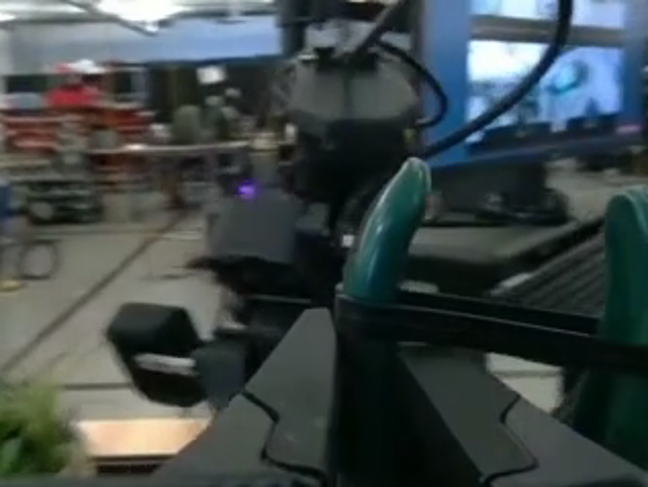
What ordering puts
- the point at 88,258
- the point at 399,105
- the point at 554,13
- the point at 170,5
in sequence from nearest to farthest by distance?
the point at 399,105, the point at 554,13, the point at 88,258, the point at 170,5

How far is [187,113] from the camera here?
211.78 inches

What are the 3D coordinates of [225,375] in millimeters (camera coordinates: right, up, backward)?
(-45, -60, -302)

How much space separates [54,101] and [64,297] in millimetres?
2088

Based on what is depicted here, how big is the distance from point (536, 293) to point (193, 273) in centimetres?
363.8

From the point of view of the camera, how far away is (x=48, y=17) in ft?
16.647

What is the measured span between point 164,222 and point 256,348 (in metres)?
5.394

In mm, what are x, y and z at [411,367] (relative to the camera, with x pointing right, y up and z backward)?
(11, -16, -85)

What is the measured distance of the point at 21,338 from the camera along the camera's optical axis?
10.878 feet

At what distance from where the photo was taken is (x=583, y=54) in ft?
3.567

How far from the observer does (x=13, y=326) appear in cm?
348.0

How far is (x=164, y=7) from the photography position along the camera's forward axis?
16.917 ft

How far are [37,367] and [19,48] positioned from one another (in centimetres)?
320.5

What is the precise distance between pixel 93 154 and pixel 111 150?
0.525ft

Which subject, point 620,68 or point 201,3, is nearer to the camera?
point 620,68

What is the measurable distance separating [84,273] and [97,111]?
1.613 meters

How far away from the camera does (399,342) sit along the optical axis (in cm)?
9.3

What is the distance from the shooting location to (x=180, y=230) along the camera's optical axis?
5.310 meters

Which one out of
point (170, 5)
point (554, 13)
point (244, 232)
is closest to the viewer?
point (244, 232)

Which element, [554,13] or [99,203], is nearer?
[554,13]

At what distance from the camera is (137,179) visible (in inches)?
215.09

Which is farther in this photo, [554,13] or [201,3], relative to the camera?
[201,3]

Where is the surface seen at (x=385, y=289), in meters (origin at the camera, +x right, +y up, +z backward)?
(0.009, -0.006, -0.095)
